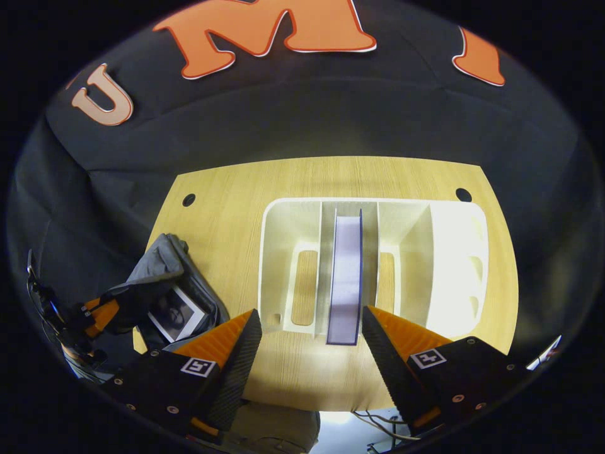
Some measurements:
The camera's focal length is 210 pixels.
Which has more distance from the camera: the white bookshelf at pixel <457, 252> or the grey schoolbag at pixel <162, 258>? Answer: the grey schoolbag
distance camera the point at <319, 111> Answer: approx. 393 millimeters
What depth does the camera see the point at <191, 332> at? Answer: approx. 359 millimeters
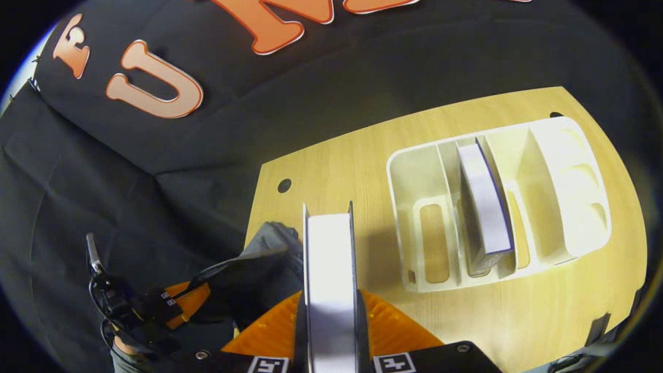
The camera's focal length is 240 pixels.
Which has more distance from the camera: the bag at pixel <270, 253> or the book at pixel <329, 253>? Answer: the bag
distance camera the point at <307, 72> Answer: approx. 490 millimeters
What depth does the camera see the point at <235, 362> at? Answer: approx. 56 millimeters
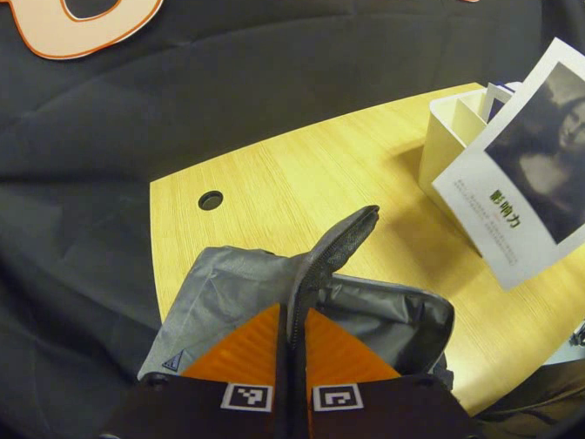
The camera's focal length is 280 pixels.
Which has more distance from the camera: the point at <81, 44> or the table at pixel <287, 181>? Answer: the table at pixel <287, 181>
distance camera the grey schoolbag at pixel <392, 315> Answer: approx. 387 millimeters
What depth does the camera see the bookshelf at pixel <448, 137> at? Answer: approx. 393 millimeters
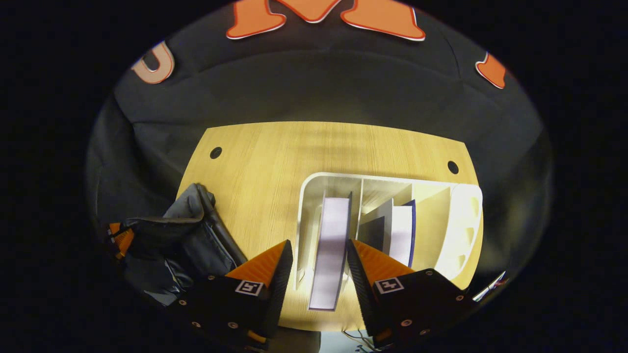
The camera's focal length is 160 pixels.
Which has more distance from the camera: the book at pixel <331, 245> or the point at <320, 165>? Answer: the point at <320, 165>
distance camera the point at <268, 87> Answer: approx. 343 millimeters
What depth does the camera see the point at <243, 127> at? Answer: approx. 540 millimeters
